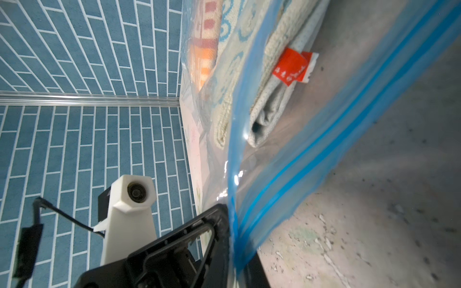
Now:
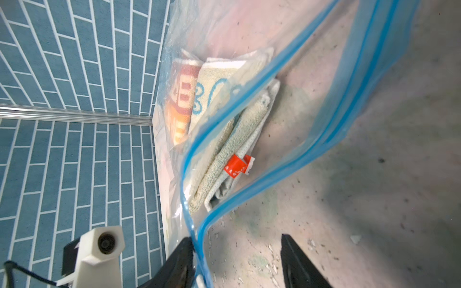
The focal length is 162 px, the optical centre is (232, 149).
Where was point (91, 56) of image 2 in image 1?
[118, 36]
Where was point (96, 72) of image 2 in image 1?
[125, 53]
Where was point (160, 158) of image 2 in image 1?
[189, 137]
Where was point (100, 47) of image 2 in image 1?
[125, 25]
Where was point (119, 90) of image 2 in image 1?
[147, 71]
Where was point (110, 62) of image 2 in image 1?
[136, 40]
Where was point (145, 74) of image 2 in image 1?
[169, 51]
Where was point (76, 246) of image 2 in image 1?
moved
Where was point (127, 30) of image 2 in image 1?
[148, 2]
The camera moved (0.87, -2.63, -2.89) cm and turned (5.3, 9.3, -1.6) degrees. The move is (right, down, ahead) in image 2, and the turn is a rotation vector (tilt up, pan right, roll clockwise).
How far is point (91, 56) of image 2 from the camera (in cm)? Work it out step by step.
In image 1: (118, 36)
Lens distortion: small, but non-square pixels can throw off triangulation
Depth by eye ≈ 49.0 cm
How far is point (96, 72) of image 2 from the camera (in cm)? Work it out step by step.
In image 1: (125, 53)
Lens distortion: small, but non-square pixels can throw off triangulation
Depth by eye ≈ 53.6 cm
